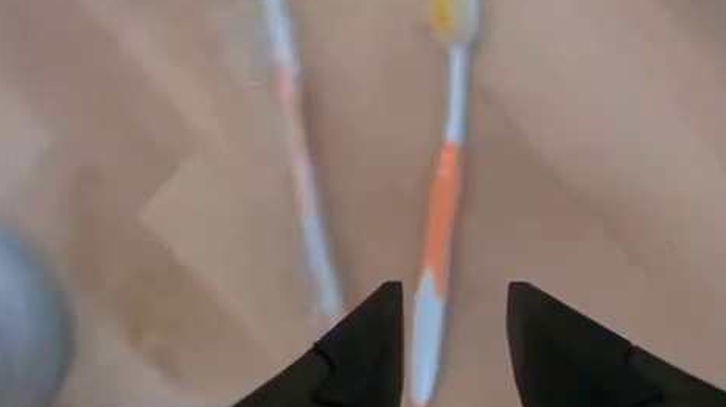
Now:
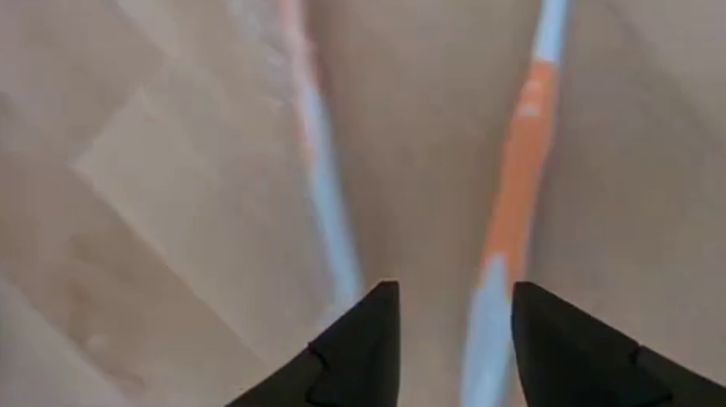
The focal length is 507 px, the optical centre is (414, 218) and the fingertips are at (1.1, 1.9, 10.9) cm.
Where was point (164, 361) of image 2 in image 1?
[199, 359]
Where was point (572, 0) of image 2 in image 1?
[468, 102]
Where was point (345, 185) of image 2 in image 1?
[327, 224]
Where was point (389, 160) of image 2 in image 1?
[354, 206]
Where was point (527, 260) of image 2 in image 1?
[450, 271]
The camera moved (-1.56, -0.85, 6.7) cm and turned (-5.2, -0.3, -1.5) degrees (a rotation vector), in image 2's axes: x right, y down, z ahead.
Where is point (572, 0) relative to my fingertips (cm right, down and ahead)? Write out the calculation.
Same point in image 1: (468, 102)
Lens distortion: small
Corrected for the turn = (468, 102) rotated by (5.2, 0.3, 1.5) degrees = (476, 54)
Shift in x = 476 - 572 = -96 px
Pixels from centre = 476 - 414 = 62 px
Depth = (focal length · move right - pixels from centre · move ahead) / shift = (507 · (-1.56) - 62 · 6.7) / (-96) = (-790.92 - 415.4) / (-96) = -1206.32 / (-96) = 12.6 cm
Right of the camera = (x - centre x) · depth / focal length = (572 - 414) · 12.6 / 507 = 3.9 cm
Down from the camera = (y - centre y) · depth / focal length = (0 - 218) · 12.6 / 507 = -5.4 cm
Offset = (right, down, depth) - fingertips = (3.9, -5.4, 12.6) - (1.1, 1.9, 10.9) = (2.8, -7.3, 1.7) cm
If I closed now, would that point be between the fingertips? no
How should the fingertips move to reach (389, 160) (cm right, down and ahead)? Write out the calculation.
Same point in image 1: (354, 206)
Lens distortion: small
Corrected for the turn = (354, 206) rotated by (5.2, 0.3, 1.5) degrees = (357, 158)
Shift in x = 357 - 389 = -32 px
Pixels from centre = 357 - 414 = -57 px
Depth = (focal length · move right - pixels from centre · move ahead) / shift = (507 · (-1.56) - (-57) · 6.7) / (-32) = (-790.92 - (-381.9)) / (-32) = -409.02 / (-32) = 12.8 cm
Right of the camera = (x - centre x) · depth / focal length = (389 - 414) · 12.8 / 507 = -0.6 cm
Down from the camera = (y - centre y) · depth / focal length = (160 - 218) · 12.8 / 507 = -1.5 cm
Offset = (right, down, depth) - fingertips = (-0.6, -1.5, 12.8) - (1.1, 1.9, 10.9) = (-1.7, -3.4, 1.9) cm
If I closed now, would that point be between the fingertips? no
